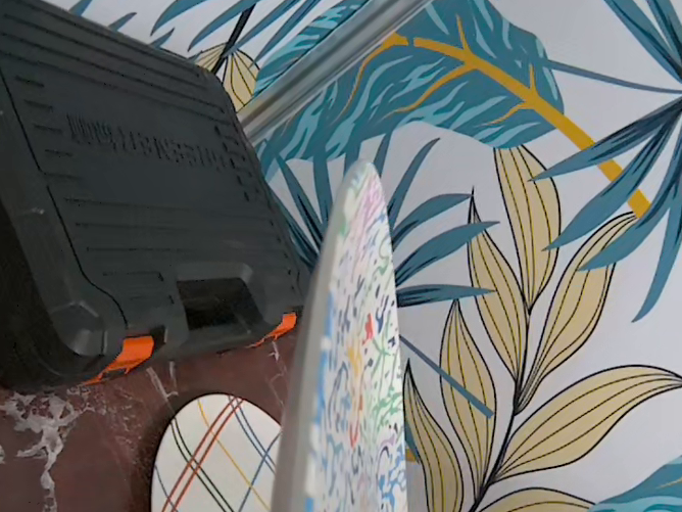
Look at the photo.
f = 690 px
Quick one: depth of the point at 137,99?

58.0 centimetres

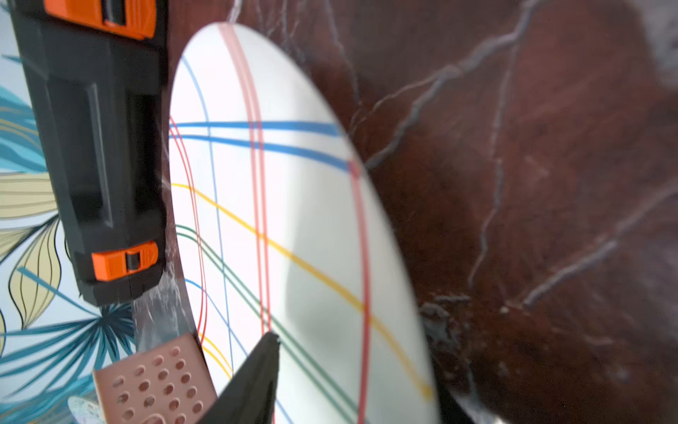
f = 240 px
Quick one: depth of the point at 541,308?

6.5 centimetres

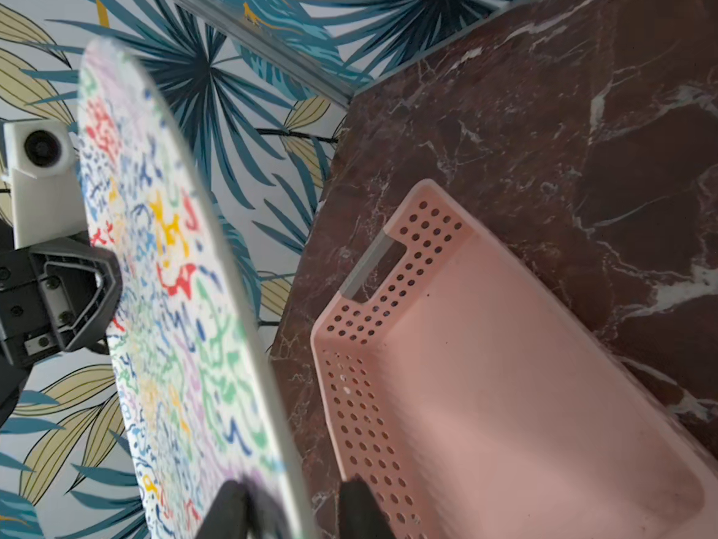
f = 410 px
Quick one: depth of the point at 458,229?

44.1 centimetres

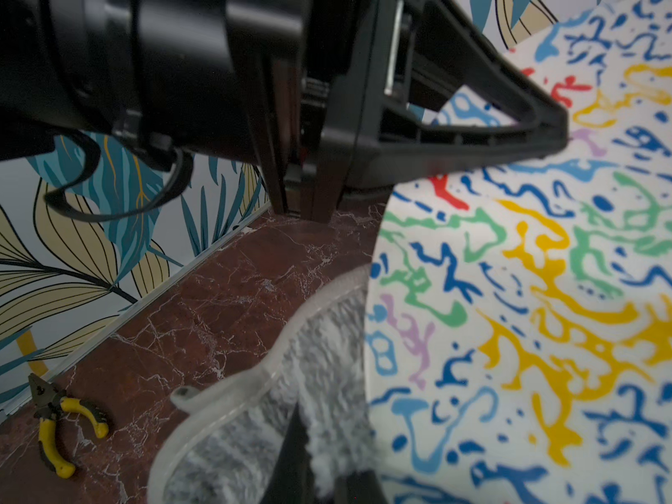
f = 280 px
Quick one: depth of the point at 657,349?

8.3 centimetres

